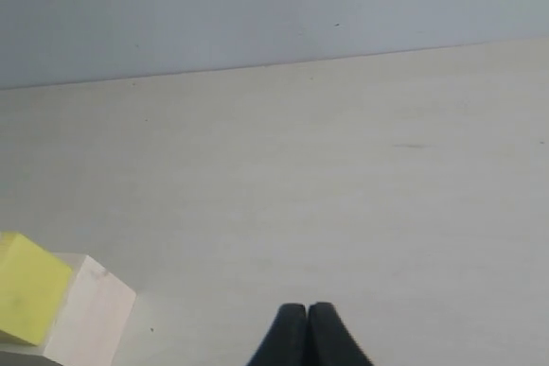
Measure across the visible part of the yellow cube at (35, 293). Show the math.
Actual size: about 7.0 cm
Endpoints: (35, 244), (35, 344)
Apparent size = 344 - 244 = 100 px
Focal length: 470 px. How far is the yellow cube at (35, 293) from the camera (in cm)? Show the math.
Distance = focal length * actual size / apparent size = 470 * 7.0 / 100 = 32.9 cm
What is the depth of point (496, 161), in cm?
43.4
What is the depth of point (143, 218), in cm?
49.0
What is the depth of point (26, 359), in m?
0.357
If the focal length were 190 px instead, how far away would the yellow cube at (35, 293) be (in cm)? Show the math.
Distance = focal length * actual size / apparent size = 190 * 7.0 / 100 = 13.3 cm
